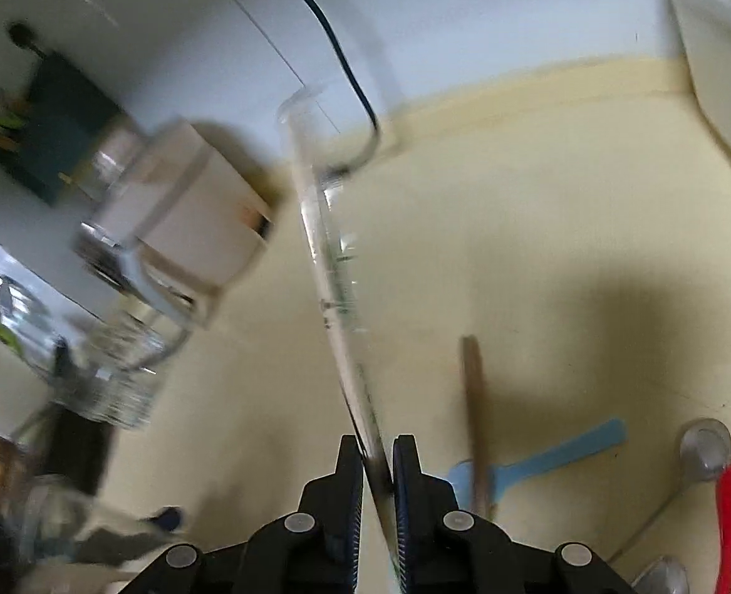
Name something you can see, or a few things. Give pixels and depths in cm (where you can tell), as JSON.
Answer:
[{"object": "blue spork", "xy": [554, 456], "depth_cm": 16.1}, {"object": "clear printed sleeve", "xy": [329, 249]}]

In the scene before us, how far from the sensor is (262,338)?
34.5 cm

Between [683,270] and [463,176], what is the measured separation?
206mm

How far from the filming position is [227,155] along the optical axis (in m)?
0.474

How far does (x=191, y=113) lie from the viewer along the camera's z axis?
42.4cm

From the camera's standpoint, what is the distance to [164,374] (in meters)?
0.416

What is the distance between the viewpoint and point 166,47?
345mm

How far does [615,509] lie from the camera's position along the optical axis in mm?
129

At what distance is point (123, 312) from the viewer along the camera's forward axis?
0.582 m

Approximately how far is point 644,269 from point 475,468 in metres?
0.156

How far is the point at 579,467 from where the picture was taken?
15.1 cm

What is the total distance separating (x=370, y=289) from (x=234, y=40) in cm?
32.3

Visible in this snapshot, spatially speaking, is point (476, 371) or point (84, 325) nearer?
point (476, 371)

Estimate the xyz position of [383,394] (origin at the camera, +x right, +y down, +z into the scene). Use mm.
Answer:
(11, 61, 239)

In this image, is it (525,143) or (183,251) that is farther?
(183,251)

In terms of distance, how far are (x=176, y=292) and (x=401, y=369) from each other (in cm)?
28.5

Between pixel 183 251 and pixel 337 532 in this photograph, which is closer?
pixel 337 532

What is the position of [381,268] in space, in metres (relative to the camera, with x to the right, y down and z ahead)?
(0.013, -0.023, 0.312)
